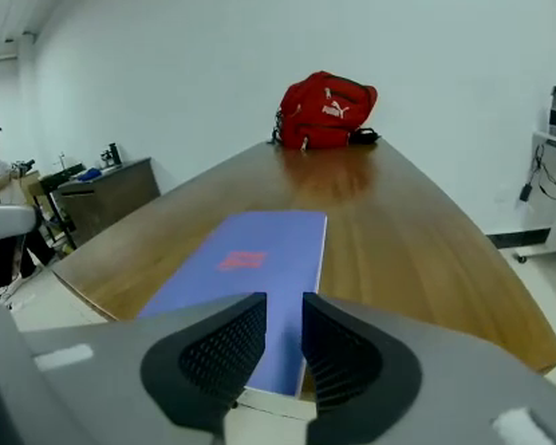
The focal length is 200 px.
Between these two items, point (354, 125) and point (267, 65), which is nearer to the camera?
point (354, 125)

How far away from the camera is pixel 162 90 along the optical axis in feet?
3.226

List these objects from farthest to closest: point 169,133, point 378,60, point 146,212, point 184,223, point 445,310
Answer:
point 169,133, point 378,60, point 146,212, point 184,223, point 445,310

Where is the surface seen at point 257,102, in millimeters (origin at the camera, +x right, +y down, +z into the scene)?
(-103, -587, 893)

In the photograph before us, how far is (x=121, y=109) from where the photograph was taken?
113.1cm

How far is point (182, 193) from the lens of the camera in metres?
0.458

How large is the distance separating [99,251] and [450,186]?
1308mm

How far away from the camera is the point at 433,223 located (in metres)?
0.210

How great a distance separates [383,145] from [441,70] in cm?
52.3

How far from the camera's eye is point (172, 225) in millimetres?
319

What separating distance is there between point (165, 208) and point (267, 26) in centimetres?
92.9

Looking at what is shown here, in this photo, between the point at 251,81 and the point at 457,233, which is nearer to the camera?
the point at 457,233

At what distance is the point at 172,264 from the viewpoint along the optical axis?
0.753 ft

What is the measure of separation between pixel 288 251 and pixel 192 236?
0.153 metres

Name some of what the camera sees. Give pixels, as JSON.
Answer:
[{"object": "notebook", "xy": [245, 255]}]

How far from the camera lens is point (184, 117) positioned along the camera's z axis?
103.8 centimetres

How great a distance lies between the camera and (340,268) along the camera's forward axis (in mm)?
186

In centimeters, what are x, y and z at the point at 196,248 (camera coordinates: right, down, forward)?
(-10.3, 3.4, 24.8)
